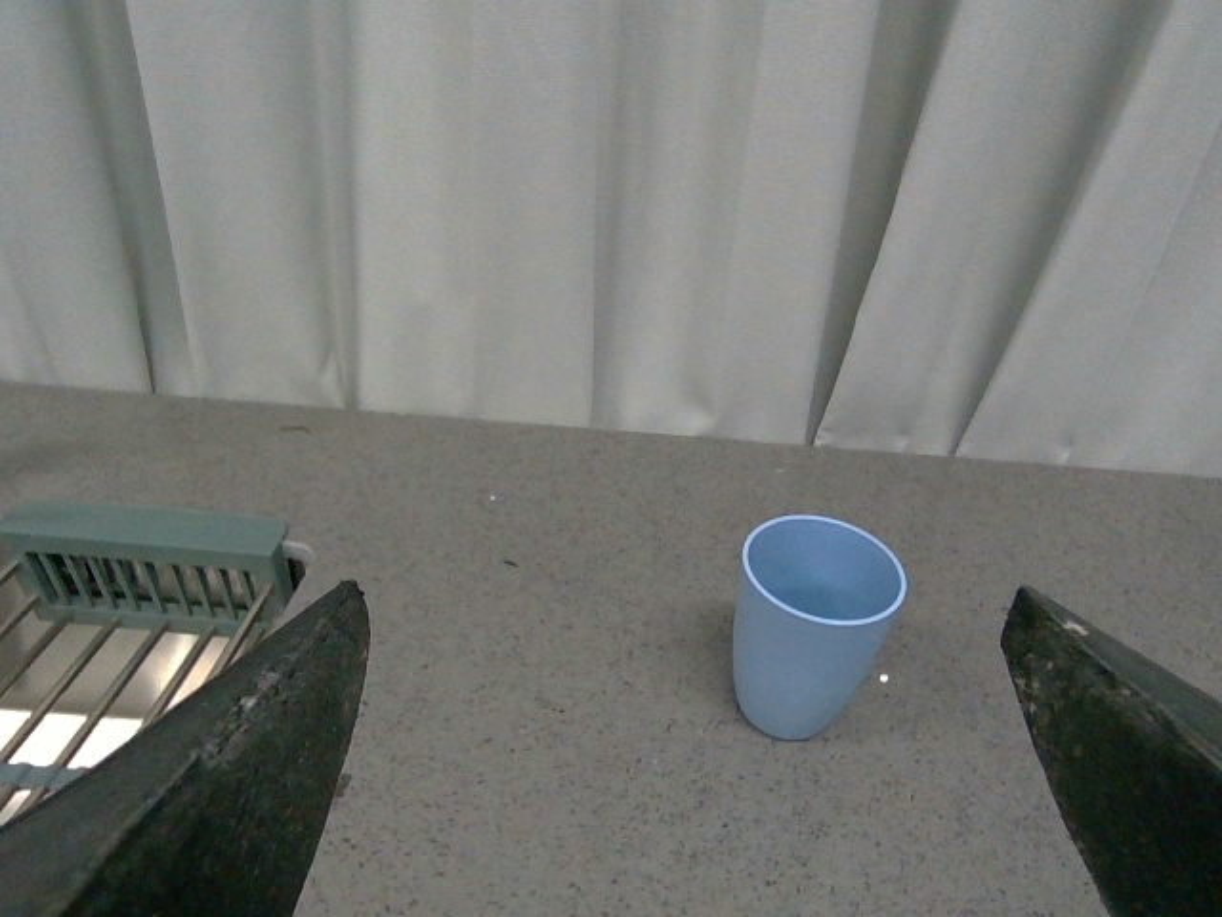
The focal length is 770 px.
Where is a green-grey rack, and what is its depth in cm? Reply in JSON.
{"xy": [144, 566], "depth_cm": 49.5}
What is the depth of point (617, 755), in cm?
39.6
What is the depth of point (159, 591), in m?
0.51
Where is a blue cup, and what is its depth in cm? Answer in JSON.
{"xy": [816, 627], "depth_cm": 34.2}
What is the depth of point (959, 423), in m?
0.66
